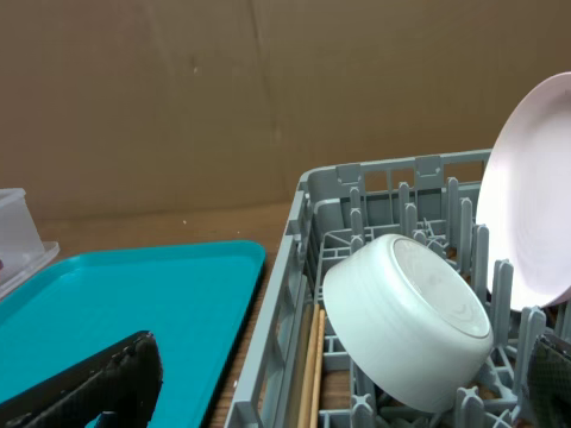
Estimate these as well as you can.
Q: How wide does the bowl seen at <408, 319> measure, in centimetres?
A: 10.1 centimetres
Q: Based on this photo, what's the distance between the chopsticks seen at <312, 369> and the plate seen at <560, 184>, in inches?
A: 9.4 inches
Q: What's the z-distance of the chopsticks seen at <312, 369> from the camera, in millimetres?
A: 292 millimetres
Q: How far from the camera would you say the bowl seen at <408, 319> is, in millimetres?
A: 208 millimetres
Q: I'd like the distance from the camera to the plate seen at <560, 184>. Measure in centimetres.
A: 30.1 centimetres
